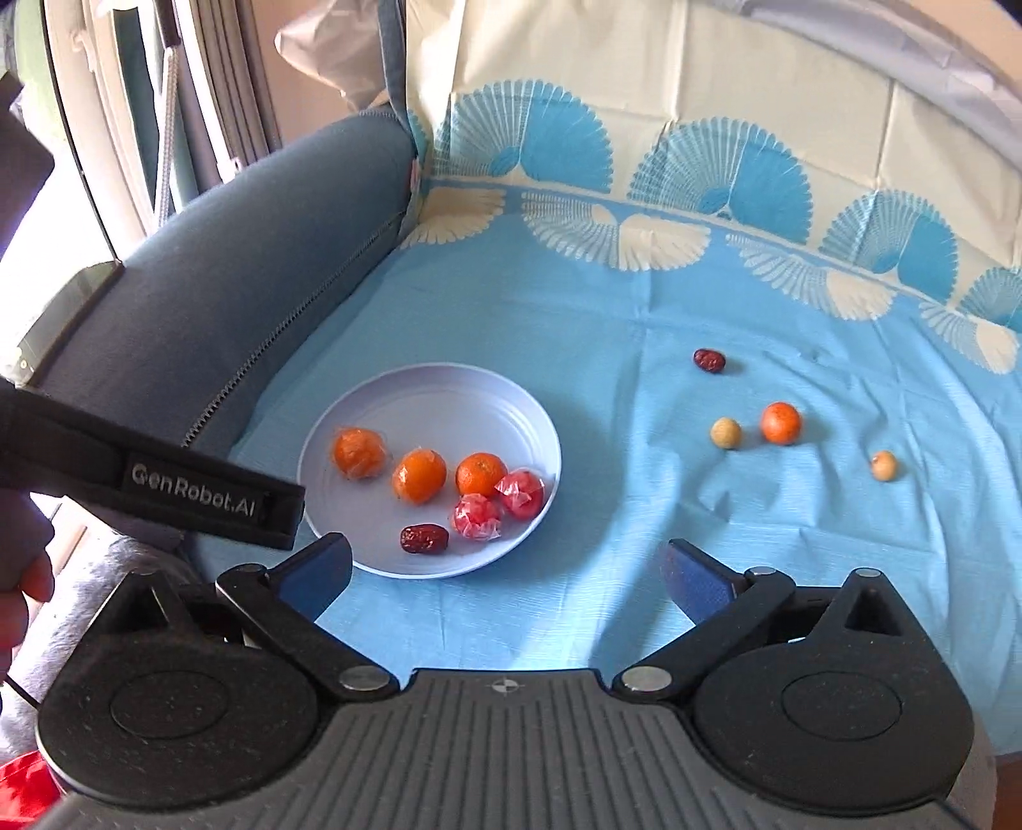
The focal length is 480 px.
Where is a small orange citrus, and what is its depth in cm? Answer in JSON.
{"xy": [420, 474], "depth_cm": 32.3}
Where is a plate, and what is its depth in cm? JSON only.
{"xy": [455, 410], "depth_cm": 39.2}
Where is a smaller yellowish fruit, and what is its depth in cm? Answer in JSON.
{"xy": [725, 433], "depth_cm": 36.2}
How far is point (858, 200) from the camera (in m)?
0.49
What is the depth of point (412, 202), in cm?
63.0
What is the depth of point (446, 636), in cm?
28.2
